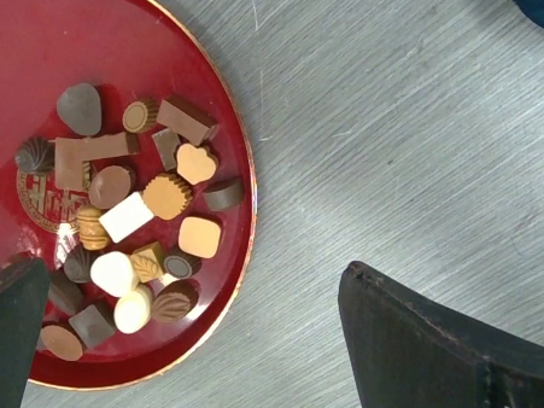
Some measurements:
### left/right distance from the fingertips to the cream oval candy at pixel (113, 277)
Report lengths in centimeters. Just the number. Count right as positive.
-5.6

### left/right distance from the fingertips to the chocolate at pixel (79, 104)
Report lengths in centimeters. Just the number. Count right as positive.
-7.5

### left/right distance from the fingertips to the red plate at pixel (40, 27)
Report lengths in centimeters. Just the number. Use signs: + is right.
-10.6

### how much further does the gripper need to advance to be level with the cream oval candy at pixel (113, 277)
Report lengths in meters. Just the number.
0.116

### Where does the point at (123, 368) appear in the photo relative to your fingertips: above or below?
below

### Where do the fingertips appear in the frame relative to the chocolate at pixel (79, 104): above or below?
below

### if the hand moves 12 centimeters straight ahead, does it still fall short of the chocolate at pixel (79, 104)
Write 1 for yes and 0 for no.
1

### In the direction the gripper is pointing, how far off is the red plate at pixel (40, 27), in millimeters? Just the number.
246

